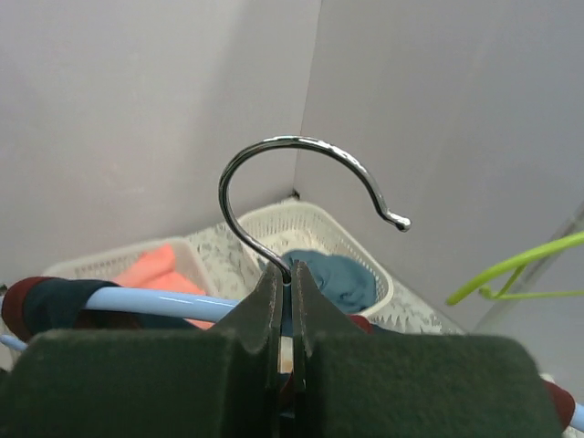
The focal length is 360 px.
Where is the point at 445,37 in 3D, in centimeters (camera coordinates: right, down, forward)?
(28.1, -33.9, 64.9)

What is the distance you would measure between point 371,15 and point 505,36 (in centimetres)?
27.5

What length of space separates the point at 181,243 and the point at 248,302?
2.155 feet

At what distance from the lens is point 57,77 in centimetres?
56.3

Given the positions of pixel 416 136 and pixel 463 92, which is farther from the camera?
pixel 416 136

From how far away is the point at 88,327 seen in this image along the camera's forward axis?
6.46 inches

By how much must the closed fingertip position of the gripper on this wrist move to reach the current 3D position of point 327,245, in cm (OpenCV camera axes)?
(8.8, 3.8, 74.6)

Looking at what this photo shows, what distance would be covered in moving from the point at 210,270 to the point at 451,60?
648 mm

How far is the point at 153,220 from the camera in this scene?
84.1 cm

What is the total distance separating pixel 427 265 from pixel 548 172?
1.050 feet

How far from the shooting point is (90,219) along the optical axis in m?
0.734

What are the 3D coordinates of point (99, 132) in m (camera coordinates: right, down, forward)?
(-0.354, -0.166, 0.653)

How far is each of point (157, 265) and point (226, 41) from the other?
465 mm

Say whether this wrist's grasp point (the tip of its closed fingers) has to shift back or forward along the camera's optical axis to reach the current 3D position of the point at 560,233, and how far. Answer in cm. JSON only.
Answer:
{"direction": "forward", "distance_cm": 32.4}

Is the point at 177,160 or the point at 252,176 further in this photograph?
the point at 252,176

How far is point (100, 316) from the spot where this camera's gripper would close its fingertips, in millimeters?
92

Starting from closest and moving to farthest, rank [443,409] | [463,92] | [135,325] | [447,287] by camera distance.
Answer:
[443,409] → [135,325] → [463,92] → [447,287]

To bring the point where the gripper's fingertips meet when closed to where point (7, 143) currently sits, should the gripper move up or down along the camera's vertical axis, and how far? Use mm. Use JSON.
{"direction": "up", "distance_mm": 146}

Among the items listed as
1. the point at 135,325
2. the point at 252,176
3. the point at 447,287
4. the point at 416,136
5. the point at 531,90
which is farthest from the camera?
the point at 252,176

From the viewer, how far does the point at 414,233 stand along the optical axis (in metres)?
0.831

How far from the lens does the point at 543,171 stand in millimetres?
600

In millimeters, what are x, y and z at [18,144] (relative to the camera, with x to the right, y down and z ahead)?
(-447, -128, 579)

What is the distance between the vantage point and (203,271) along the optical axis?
2.201ft

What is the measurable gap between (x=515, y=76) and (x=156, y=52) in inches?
24.43

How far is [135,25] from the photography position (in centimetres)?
59.6

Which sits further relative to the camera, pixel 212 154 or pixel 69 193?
pixel 212 154

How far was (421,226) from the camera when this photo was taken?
81.3 centimetres
